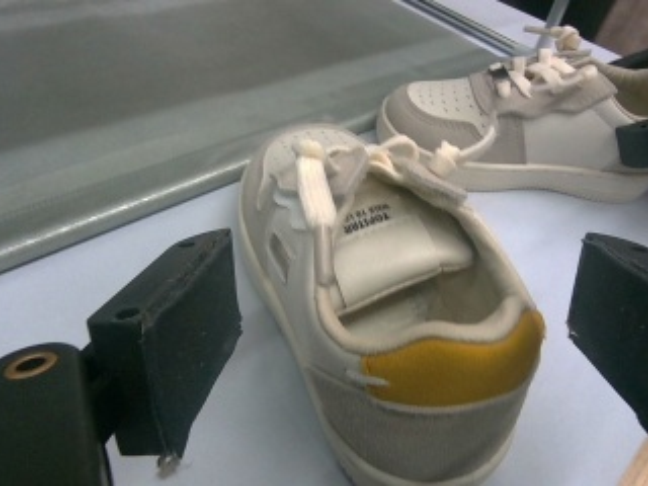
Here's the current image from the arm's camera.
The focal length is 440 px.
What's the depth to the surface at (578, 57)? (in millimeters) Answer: Around 214 mm.
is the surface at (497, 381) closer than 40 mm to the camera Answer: No
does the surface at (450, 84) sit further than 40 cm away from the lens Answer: No
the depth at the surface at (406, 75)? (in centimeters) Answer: 31.9 cm, roughly.
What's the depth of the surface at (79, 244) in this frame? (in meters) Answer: I'd say 0.196 m.
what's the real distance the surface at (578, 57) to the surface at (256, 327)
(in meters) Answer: Straight line: 0.206 m.
